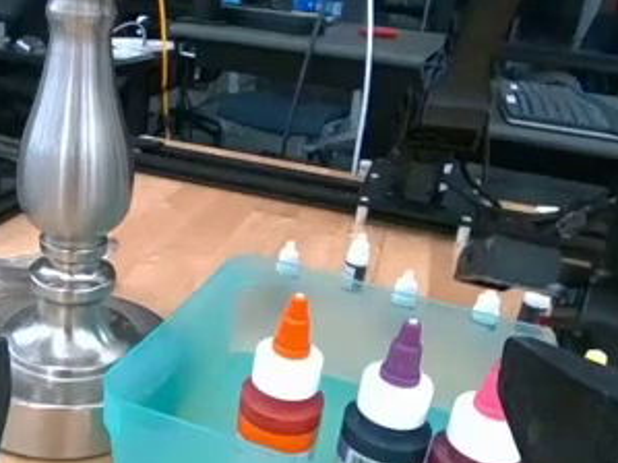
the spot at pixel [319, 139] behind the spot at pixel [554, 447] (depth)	104.9 inches
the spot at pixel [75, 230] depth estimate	12.5 inches
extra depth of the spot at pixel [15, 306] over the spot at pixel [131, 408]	4.0 inches
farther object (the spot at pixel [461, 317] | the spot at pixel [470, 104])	the spot at pixel [470, 104]
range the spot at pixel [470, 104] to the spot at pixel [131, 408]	19.9 inches
